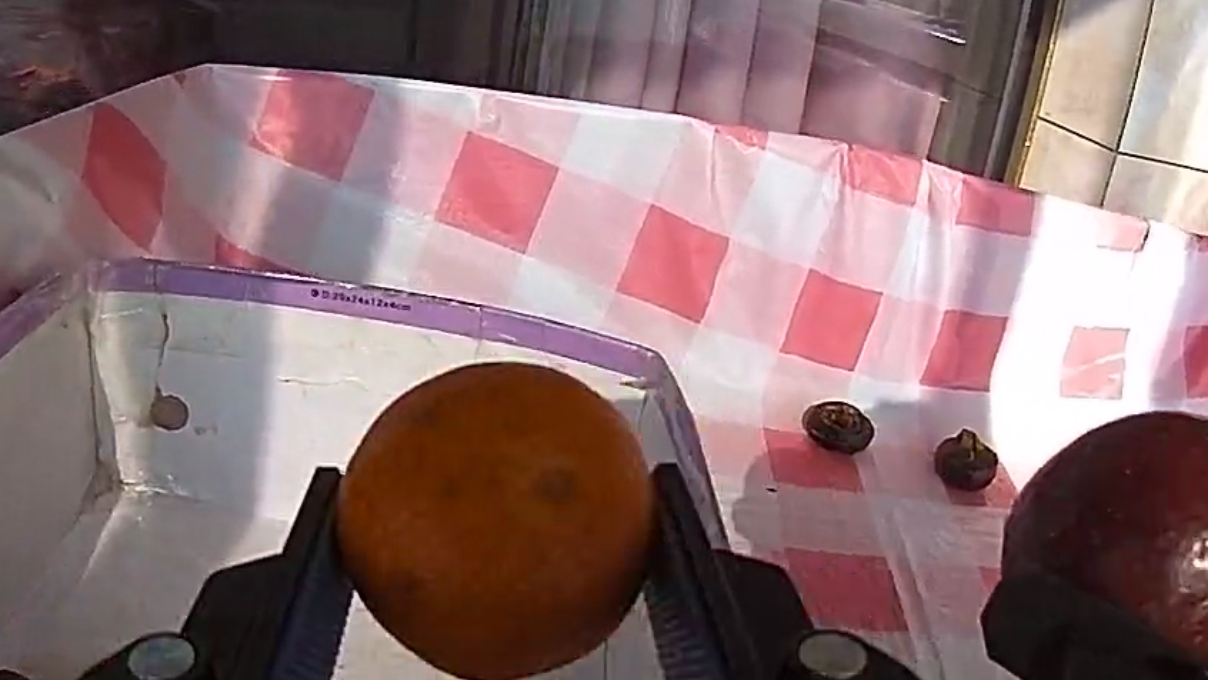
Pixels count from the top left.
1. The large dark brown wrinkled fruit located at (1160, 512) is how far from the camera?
About 11.8 centimeters
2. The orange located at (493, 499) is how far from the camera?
About 9.9 centimeters
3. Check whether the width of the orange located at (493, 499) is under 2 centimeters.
Nope
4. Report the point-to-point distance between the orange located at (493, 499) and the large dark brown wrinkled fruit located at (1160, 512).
About 11.8 centimeters
